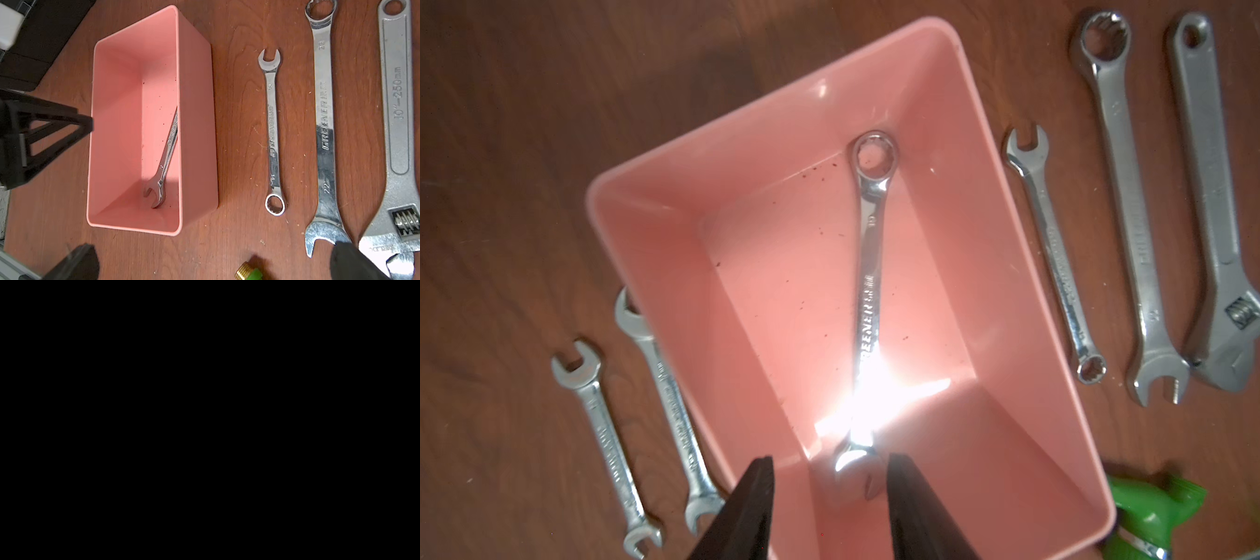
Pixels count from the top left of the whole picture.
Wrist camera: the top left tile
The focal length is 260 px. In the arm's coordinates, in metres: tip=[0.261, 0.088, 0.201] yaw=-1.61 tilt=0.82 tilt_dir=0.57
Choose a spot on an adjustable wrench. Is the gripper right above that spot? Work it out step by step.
Adjustable wrench: pixel (396, 126)
Going straight down, the gripper lands at: (318, 202)
Error right in the picture ≈ 0.070 m
Error up in the picture ≈ 0.066 m
Picture right, in the arm's axes = (cos(yaw), sin(yaw)) = (cos(-1.61), sin(-1.61)) = (-0.039, -0.999)
Picture up, in the arm's axes = (-sin(yaw), cos(yaw)) = (0.999, -0.039)
Move = error right × picture right + error up × picture up = 0.070 × (-0.039, -0.999) + 0.066 × (0.999, -0.039) = (0.063, -0.073) m
Goal = tip + move = (0.261, 0.088) + (0.063, -0.073) = (0.324, 0.015) m
Distance to move = √(0.063² + (-0.073)²) = 0.096 m
Lined up (within 0.02 m)? 0.096 ≥ 0.02, so no
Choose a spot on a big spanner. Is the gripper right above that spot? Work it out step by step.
Big spanner: pixel (324, 111)
Going straight down, the gripper lands at: (318, 202)
Error right in the picture ≈ 0.011 m
Error up in the picture ≈ 0.084 m
Picture right, in the arm's axes = (cos(yaw), sin(yaw)) = (cos(-1.61), sin(-1.61)) = (-0.039, -0.999)
Picture up, in the arm's axes = (-sin(yaw), cos(yaw)) = (0.999, -0.039)
Move = error right × picture right + error up × picture up = 0.011 × (-0.039, -0.999) + 0.084 × (0.999, -0.039) = (0.083, -0.014) m
Goal = tip + move = (0.261, 0.088) + (0.083, -0.014) = (0.344, 0.074) m
Distance to move = √(0.083² + (-0.014)²) = 0.084 m
Lined up (within 0.02 m)? 0.084 ≥ 0.02, so no
